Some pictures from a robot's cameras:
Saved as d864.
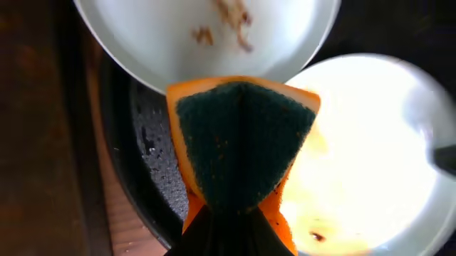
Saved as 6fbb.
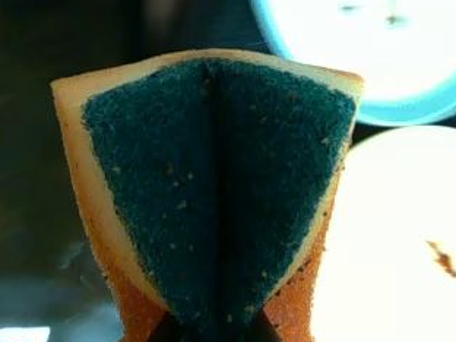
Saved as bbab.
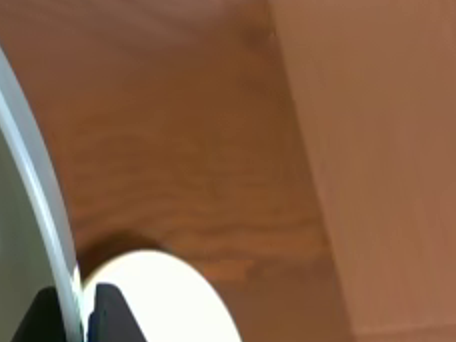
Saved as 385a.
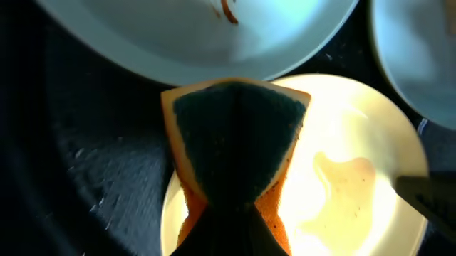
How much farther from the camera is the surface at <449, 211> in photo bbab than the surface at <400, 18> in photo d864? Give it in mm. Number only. 510
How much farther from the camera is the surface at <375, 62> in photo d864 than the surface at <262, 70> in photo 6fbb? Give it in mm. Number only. 113
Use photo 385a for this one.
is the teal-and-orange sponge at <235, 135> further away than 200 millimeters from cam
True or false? False.
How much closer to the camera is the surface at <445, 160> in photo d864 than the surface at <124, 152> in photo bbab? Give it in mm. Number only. 316
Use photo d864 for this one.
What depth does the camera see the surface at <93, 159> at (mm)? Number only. 189
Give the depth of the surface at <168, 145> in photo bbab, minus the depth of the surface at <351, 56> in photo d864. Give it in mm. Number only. 370
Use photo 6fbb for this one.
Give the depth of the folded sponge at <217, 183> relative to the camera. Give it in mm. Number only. 81
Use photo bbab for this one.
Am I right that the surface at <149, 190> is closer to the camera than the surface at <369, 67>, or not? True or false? True.
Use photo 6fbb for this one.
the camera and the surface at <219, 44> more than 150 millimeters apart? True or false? True.
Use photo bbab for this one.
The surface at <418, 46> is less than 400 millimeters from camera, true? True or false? False.
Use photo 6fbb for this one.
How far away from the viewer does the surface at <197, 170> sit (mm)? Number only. 79
